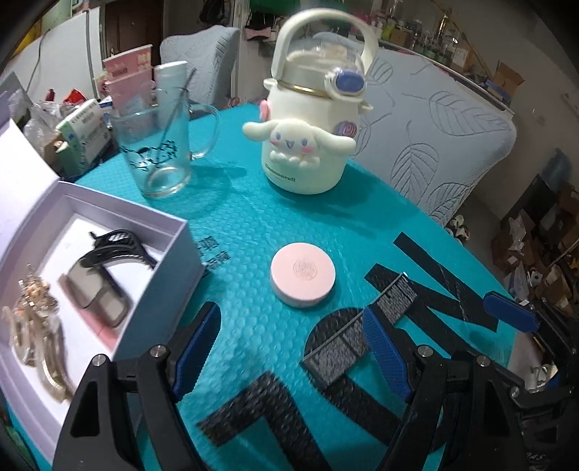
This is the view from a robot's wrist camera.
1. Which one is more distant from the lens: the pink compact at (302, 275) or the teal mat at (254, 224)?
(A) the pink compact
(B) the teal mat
(B)
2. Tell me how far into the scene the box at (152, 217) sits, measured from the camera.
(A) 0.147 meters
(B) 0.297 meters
(A)
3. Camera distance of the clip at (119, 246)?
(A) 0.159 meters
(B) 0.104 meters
(A)
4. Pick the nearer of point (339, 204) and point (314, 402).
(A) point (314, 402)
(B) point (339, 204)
(A)
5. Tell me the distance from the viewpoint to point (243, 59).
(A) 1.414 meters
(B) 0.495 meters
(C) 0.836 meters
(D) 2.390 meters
(A)
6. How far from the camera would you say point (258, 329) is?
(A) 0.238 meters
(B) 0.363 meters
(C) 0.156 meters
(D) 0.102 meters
(C)
